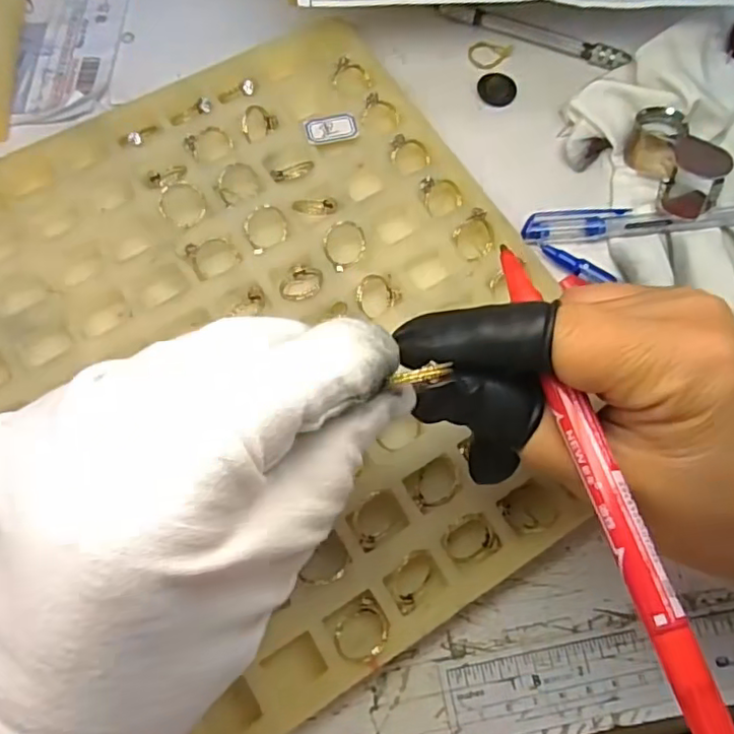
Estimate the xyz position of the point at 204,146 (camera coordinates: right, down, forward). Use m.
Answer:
(-0.072, -0.098, 0.278)

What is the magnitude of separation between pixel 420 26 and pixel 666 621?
12.01 inches

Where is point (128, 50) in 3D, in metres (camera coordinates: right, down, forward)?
(-0.122, -0.162, 0.319)

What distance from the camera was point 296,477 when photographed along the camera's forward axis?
0.471 ft

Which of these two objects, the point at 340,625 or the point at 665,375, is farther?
the point at 340,625

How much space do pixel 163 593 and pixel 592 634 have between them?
176 mm

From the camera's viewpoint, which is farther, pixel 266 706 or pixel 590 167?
pixel 590 167

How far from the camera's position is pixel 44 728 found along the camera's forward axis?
12.2cm

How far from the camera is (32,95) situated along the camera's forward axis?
1.005 ft

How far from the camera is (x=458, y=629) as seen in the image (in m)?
0.231

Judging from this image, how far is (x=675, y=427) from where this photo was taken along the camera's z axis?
14.8 centimetres

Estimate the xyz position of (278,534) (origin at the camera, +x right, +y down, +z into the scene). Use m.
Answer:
(-0.019, 0.036, 0.136)

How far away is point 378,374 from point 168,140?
7.55 inches

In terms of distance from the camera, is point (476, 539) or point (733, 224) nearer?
point (476, 539)

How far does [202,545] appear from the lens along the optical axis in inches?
4.71

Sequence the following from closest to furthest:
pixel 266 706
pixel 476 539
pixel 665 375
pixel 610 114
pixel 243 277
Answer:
pixel 665 375
pixel 266 706
pixel 476 539
pixel 243 277
pixel 610 114

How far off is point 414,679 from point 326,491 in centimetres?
11.8

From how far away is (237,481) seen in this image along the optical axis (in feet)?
0.405

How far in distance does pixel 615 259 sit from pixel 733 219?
2.42 inches

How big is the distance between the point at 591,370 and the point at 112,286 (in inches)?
7.65

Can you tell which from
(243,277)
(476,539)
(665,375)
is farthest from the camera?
(243,277)

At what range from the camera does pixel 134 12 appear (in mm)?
328

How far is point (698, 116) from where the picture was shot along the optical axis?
283mm
